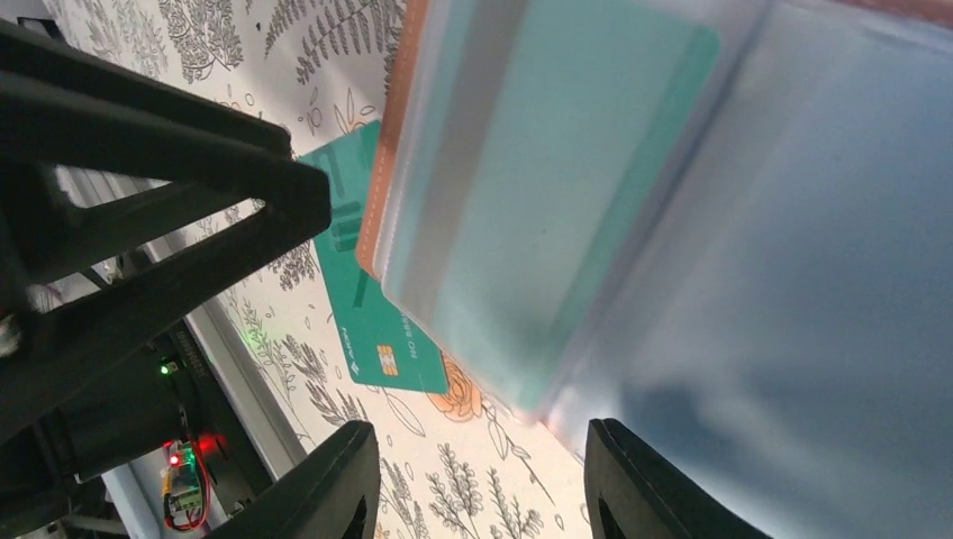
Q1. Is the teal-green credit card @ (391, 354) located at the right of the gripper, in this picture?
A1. No

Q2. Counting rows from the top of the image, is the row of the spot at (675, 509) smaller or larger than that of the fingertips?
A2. The row number is larger for the spot at (675, 509).

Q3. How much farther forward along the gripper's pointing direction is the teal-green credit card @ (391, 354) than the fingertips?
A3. 6.5 centimeters in the pointing direction.

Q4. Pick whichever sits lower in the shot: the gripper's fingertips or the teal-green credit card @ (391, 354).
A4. The gripper's fingertips are lower in the shot.

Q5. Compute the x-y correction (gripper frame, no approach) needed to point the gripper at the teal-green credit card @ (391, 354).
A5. It's 3.3 centimeters to the left and 2.4 centimeters down.

